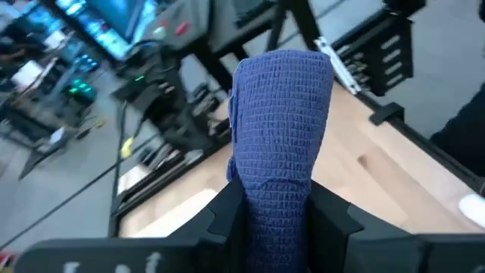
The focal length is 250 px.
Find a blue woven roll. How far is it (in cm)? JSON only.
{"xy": [282, 144], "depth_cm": 8.7}
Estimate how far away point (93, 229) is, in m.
2.207
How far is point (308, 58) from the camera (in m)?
0.091
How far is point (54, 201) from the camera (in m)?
2.883
